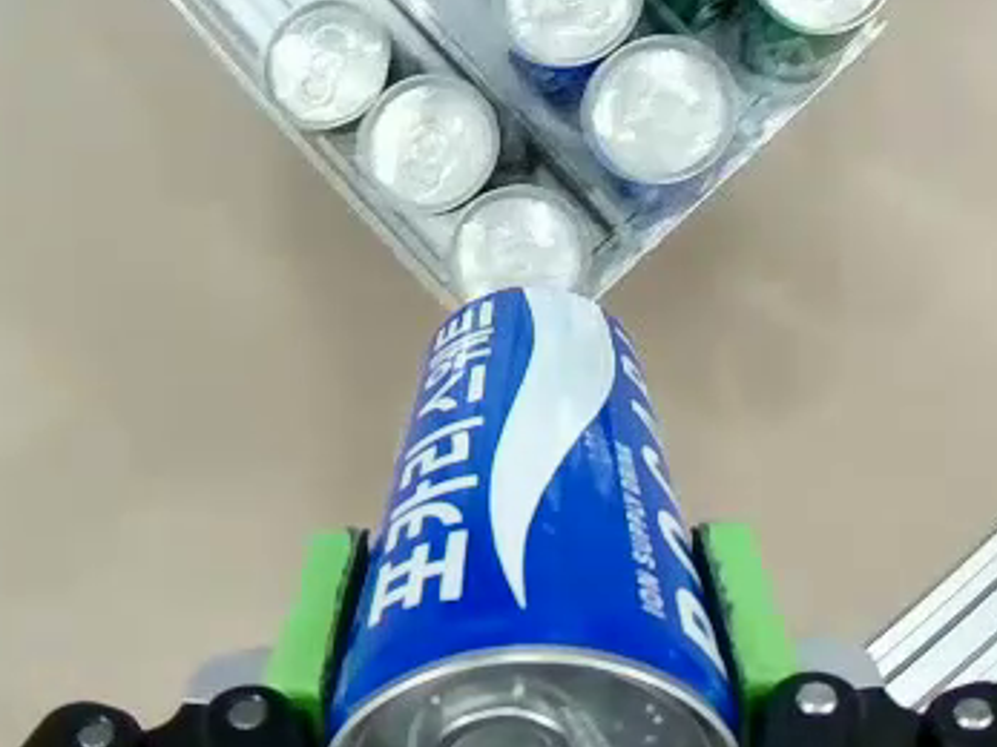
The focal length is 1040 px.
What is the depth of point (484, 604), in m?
0.106
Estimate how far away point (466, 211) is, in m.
0.375
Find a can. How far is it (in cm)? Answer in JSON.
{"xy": [535, 699], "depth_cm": 10.1}
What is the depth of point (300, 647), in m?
0.117
